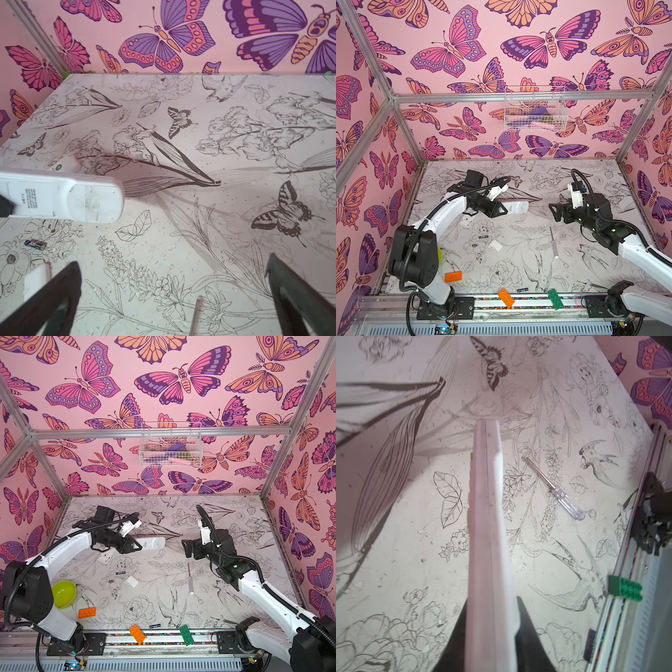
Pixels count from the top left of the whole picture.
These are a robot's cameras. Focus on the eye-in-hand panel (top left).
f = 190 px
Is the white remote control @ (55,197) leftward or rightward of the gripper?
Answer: left
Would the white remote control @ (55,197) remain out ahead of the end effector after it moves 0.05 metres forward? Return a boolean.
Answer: true
